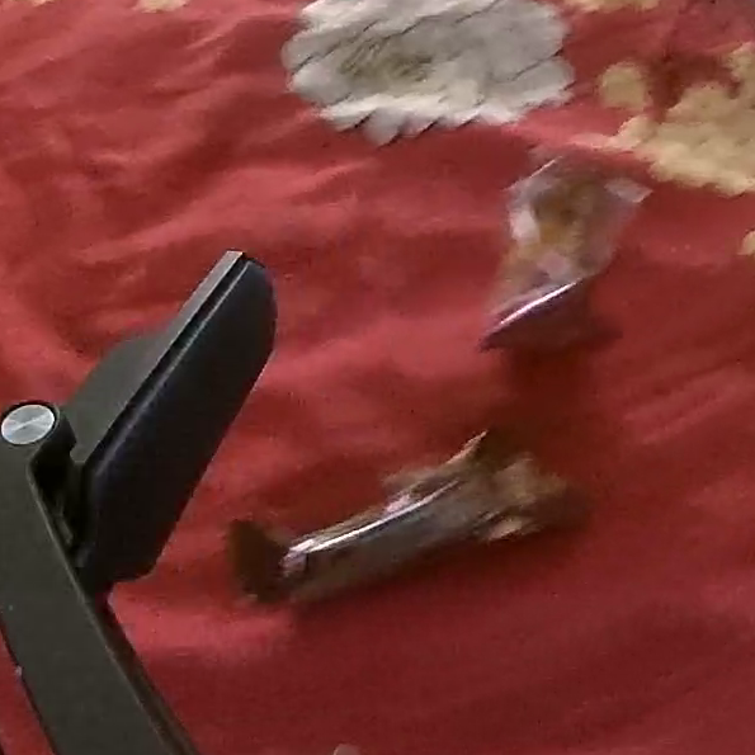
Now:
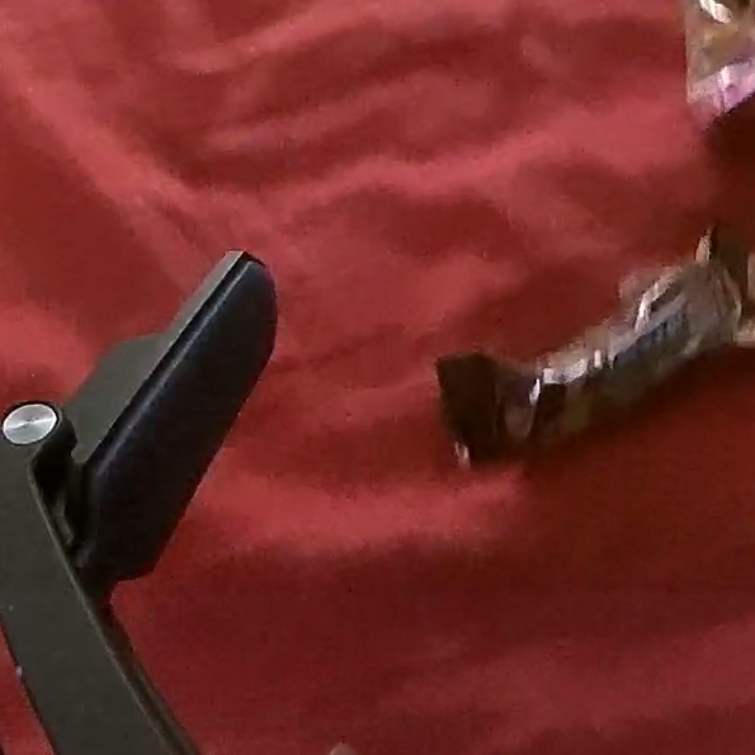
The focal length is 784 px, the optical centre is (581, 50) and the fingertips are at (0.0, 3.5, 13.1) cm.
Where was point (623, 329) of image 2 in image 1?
[383, 515]
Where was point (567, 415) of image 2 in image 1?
[327, 577]
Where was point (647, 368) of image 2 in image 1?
[394, 549]
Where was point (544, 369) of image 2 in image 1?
[308, 540]
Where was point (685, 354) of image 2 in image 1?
[428, 544]
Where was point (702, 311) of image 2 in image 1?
[452, 508]
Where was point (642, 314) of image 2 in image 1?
[402, 504]
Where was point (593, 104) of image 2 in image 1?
[408, 313]
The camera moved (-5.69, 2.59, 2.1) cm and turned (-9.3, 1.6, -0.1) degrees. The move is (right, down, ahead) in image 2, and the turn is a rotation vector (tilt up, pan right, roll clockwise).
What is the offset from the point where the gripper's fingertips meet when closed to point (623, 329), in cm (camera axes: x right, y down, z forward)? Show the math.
Same point in image 1: (383, 515)
Lens distortion: too large to triangulate
Depth ≈ 13.8 cm
Right of the camera ≈ 0.8 cm
Down from the camera ≈ 5.1 cm
From the fingertips = (right, down, depth) − fingertips = (0.8, 5.1, 13.8) − (0.0, 3.5, 13.1) = (0.8, 1.6, 0.7) cm
Between the fingers? maybe
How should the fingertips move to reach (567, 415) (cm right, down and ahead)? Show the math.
Same point in image 1: (327, 577)
Lens distortion: too large to triangulate
Depth ≈ 12.9 cm
Right of the camera ≈ -0.2 cm
Down from the camera ≈ 6.5 cm
From the fingertips = (right, down, depth) − fingertips = (-0.2, 6.5, 12.9) − (0.0, 3.5, 13.1) = (-0.2, 3.0, -0.2) cm
Between the fingers? no
